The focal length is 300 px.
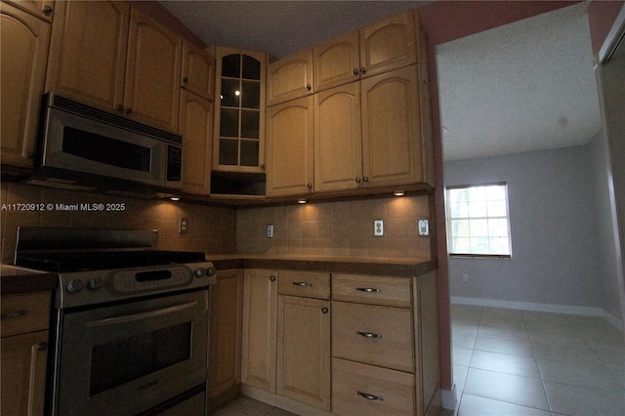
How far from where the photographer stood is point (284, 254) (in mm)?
2605

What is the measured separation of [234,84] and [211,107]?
1.00 feet

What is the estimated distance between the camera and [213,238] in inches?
103

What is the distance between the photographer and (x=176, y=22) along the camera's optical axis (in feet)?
7.84

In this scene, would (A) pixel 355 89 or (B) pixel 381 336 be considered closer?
(B) pixel 381 336

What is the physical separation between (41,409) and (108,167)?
1094 mm

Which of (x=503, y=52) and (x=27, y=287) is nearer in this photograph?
(x=27, y=287)

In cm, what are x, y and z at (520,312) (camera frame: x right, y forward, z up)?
(322, 458, -163)

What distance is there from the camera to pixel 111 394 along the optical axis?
1.25 meters

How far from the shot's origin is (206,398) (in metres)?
1.66

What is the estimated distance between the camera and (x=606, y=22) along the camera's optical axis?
1.61 metres

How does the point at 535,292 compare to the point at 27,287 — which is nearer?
the point at 27,287

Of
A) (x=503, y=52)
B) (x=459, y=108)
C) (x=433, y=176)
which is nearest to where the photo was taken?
(x=433, y=176)

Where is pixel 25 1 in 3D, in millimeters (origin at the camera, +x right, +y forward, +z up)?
(-1361, 1403, 981)

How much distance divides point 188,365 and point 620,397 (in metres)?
2.93

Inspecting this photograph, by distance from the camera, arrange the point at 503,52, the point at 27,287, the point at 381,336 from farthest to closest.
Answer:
the point at 503,52
the point at 381,336
the point at 27,287

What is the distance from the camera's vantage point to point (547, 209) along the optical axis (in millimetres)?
4773

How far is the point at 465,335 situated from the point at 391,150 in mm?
2765

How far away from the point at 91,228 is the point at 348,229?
67.4 inches

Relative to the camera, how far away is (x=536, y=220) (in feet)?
15.9

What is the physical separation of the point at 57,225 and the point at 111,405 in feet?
3.36

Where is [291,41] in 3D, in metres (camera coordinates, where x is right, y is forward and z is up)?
(-0.19, 2.66, 1.50)

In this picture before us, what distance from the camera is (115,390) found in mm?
1269
